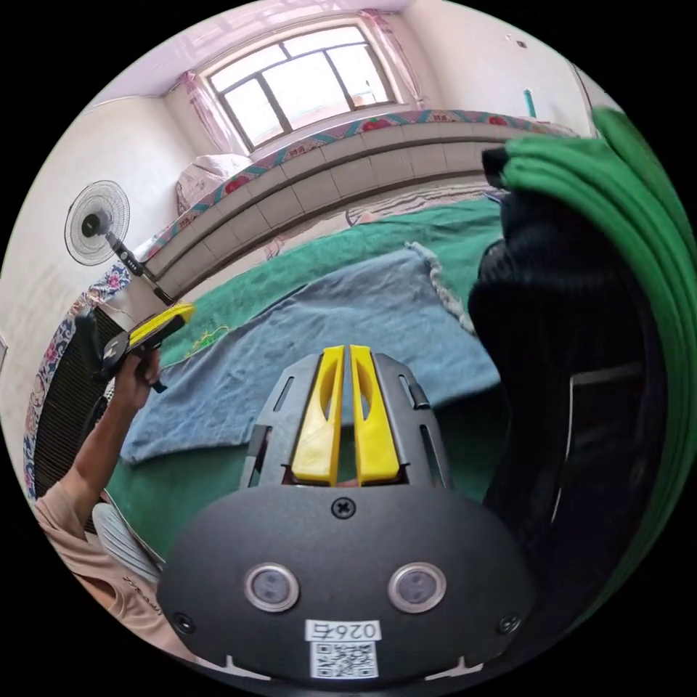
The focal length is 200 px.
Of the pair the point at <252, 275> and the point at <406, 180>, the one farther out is the point at <406, 180>.
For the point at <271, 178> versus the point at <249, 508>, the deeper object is the point at <271, 178>.
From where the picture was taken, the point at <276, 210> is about 1.02 metres away.
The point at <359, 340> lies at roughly 0.26 metres from the camera.
